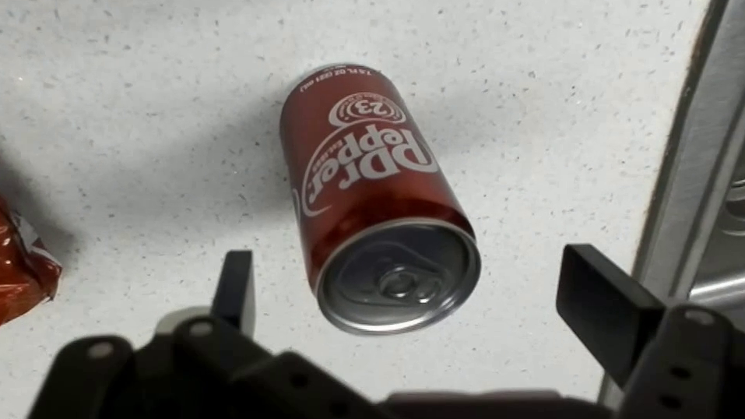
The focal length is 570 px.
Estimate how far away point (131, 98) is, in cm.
24.2
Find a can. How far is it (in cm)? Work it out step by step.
Position in the image: (393, 264)
Opposite edges: (297, 217), (444, 178)
Size in pixels = √((444 − 297)² + (217 − 178)²) = 152 px
Actual size ≈ 5.1 cm
Distance = focal length × actual size ÷ size in pixels = 570 × 5.1 ÷ 152 = 19.1 cm
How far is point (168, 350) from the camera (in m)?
0.114
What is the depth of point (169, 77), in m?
0.238
